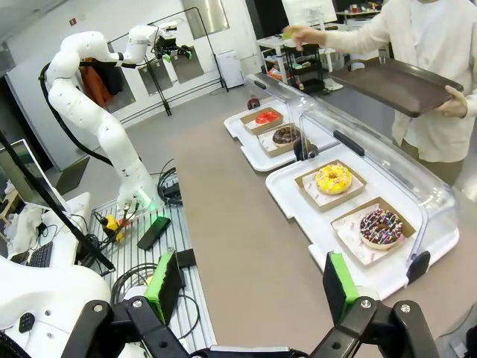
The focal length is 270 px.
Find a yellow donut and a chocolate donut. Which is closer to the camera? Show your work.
Yellow donut: at (333, 178), depth ~ 67.6 cm
Chocolate donut: at (381, 227), depth ~ 49.4 cm
Depths: 49.4 < 67.6
Closer to the camera: chocolate donut
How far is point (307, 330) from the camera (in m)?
0.42
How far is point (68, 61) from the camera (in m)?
0.74
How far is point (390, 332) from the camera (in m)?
0.09
